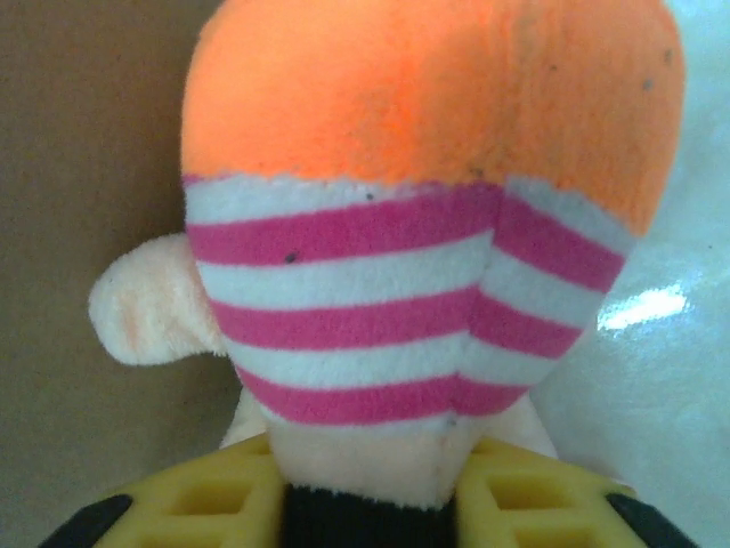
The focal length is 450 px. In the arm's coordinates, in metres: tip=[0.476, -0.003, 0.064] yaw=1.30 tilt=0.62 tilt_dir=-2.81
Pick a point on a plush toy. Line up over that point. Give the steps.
Plush toy: at (422, 228)
Where the gripper would land: (368, 448)
Gap right in the image ≈ 0.021 m
Gap up in the image ≈ 0.039 m
Image right, in the arm's axes = (cos(yaw), sin(yaw)) = (cos(1.30), sin(1.30)) = (0.267, 0.964)
Image up, in the arm's axes = (-sin(yaw), cos(yaw)) = (-0.964, 0.267)
Move = gap right × image right + gap up × image up = 0.021 × (0.267, 0.964) + 0.039 × (-0.964, 0.267) = (-0.032, 0.031) m
Goal = tip + move = (0.476, -0.003) + (-0.032, 0.031) = (0.444, 0.028) m
Length of the move = √((-0.032)² + 0.031²) = 0.045 m
Lined up before moving (within 0.02 m)? 0.045 ≥ 0.02, so no
